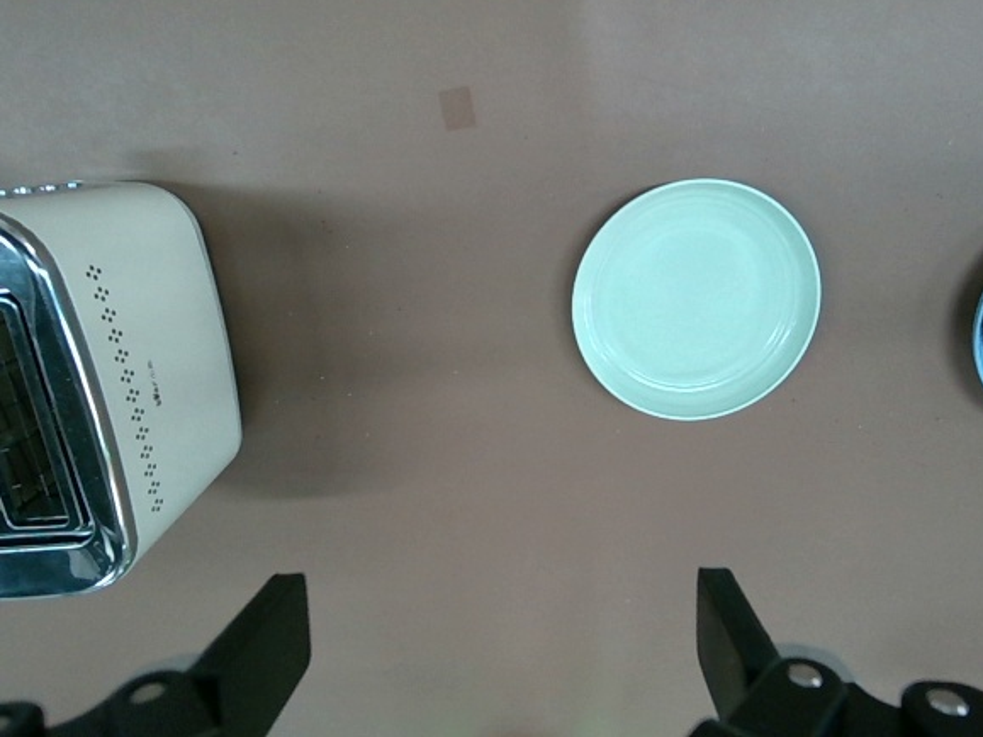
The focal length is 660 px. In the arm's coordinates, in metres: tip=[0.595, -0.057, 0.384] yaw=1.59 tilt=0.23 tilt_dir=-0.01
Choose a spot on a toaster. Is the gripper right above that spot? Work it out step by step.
Toaster: at (119, 396)
Spot straight below the gripper: (537, 262)
Error right in the picture ~ -0.254 m
Error up in the picture ~ -0.043 m
Picture right, in the arm's axes = (cos(yaw), sin(yaw)) = (cos(1.59), sin(1.59)) = (-0.019, 1.000)
Picture up, in the arm's axes = (-sin(yaw), cos(yaw)) = (-1.000, -0.019)
Move = error right * picture right + error up * picture up = -0.254 * (-0.019, 1.000) + (-0.043) * (-1.000, -0.019) = (0.048, -0.253) m
New position = tip + move = (0.595, -0.057) + (0.048, -0.253) = (0.643, -0.310) m
Length of the move = sqrt(0.048**2 + (-0.253)**2) = 0.258 m
Lined up (within 0.02 m)? 0.258 >= 0.02, so no
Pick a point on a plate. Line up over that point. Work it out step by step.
Plate: at (696, 286)
Spot straight below the gripper: (537, 262)
Error right in the picture ~ 0.130 m
Error up in the picture ~ -0.021 m
Picture right, in the arm's axes = (cos(yaw), sin(yaw)) = (cos(1.59), sin(1.59)) = (-0.019, 1.000)
Picture up, in the arm's axes = (-sin(yaw), cos(yaw)) = (-1.000, -0.019)
Move = error right * picture right + error up * picture up = 0.130 * (-0.019, 1.000) + (-0.021) * (-1.000, -0.019) = (0.019, 0.130) m
New position = tip + move = (0.595, -0.057) + (0.019, 0.130) = (0.614, 0.073) m
Length of the move = sqrt(0.019**2 + 0.130**2) = 0.131 m
Already lined up (within 0.02 m)? 0.131 >= 0.02, so no
